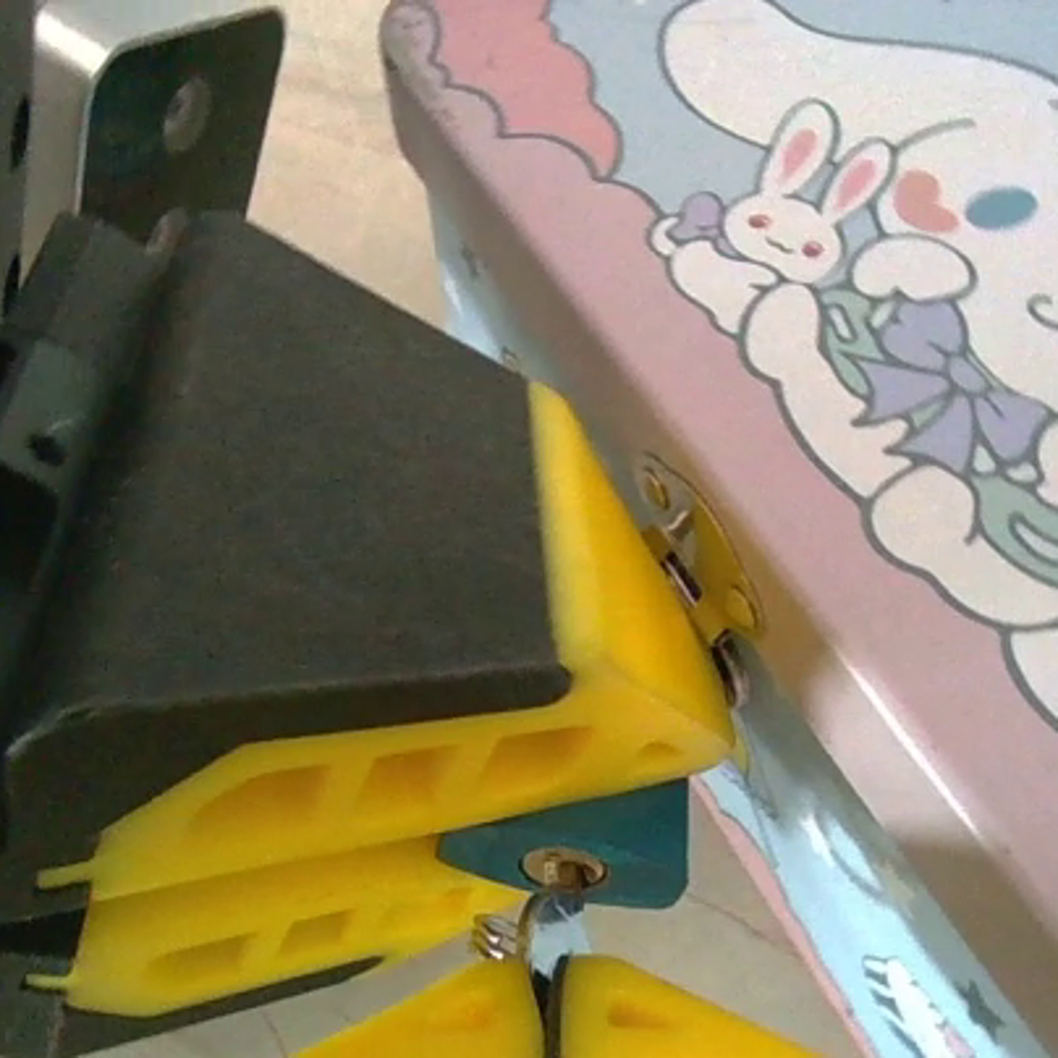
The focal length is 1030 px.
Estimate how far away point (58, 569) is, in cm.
6.4
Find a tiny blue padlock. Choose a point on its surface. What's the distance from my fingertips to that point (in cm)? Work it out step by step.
Where the fingertips would meet: at (554, 1020), depth ≈ 9.3 cm
Tiny blue padlock: at (629, 839), depth ≈ 9.7 cm
Forward = object depth - fingertip depth = 9.7 - 9.3 = 0.4 cm
Right of the fingertips ≈ 0.7 cm
Down from the fingertips ≈ -1.5 cm
Distance = √(forward² + right² + down²) = √(0.4² + 0.7² + (-1.5)²) = 1.7 cm
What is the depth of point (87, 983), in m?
0.086
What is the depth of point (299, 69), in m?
0.243
